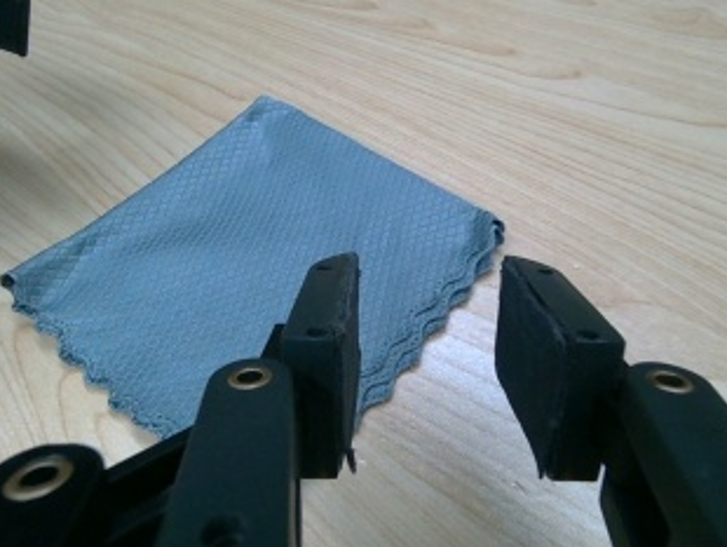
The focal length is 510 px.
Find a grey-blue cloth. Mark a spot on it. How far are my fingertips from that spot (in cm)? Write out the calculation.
Where the fingertips would meet: at (428, 311), depth ≈ 11.2 cm
Grey-blue cloth: at (160, 292), depth ≈ 17.5 cm
Forward = object depth − fingertip depth = 17.5 − 11.2 = 6.3 cm
Right of the fingertips ≈ -8.7 cm
Down from the fingertips ≈ -0.3 cm
Straight-line distance = √(forward² + right² + down²) = √(6.3² + (-8.7)² + (-0.3)²) = 10.7 cm
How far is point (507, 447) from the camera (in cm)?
13.6
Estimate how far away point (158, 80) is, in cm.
25.0
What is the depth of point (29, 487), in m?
0.056
